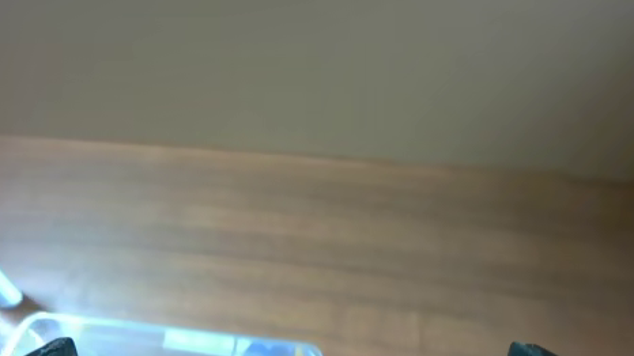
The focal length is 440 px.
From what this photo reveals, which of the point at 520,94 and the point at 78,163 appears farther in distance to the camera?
the point at 78,163

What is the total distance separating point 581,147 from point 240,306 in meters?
0.574

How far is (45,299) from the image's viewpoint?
569 mm

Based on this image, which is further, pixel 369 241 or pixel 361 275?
pixel 369 241

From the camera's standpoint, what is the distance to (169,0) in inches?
23.82

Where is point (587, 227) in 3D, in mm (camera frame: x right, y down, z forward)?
(403, 75, 665)

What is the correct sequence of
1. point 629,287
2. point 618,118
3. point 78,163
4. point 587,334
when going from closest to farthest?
point 587,334, point 629,287, point 618,118, point 78,163

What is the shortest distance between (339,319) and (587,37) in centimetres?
47.9

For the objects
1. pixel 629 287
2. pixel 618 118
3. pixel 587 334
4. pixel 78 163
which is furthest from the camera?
pixel 78 163

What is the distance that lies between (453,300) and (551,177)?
1.043ft

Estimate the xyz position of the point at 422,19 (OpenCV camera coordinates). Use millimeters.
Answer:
(136, -205, 586)

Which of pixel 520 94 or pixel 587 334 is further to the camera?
pixel 520 94

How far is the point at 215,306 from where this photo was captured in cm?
56.4

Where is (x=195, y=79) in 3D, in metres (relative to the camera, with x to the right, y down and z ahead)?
(-0.190, -0.153, 0.691)

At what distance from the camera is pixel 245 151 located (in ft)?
2.591

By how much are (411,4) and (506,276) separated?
380 mm

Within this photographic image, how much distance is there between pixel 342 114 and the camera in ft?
2.328

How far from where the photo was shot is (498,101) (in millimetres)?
660

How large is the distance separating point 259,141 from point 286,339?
14.12 inches

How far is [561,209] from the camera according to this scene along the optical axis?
0.690 m

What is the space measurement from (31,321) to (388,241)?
1.486ft

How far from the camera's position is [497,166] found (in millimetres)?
749

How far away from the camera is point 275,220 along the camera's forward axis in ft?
2.204
